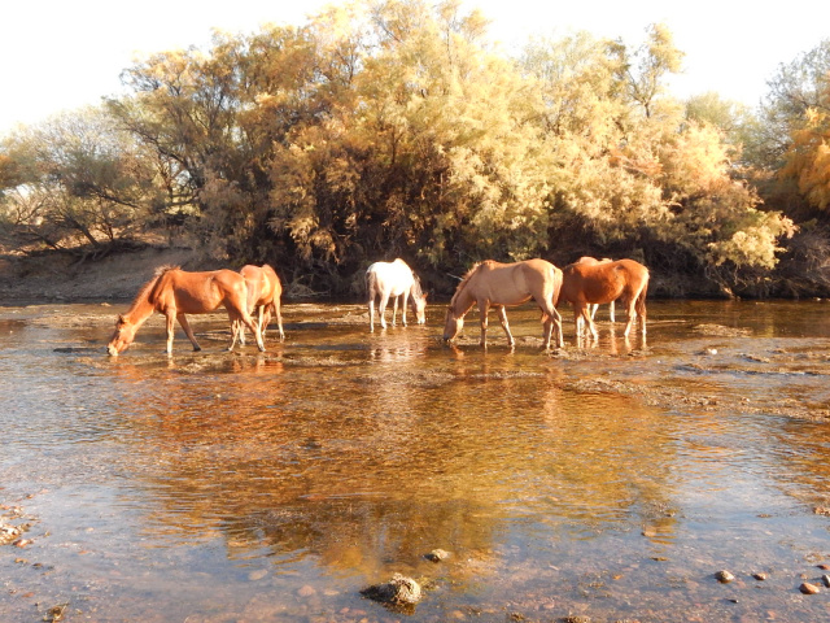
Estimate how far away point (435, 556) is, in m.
4.22
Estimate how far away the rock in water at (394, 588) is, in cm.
373.8
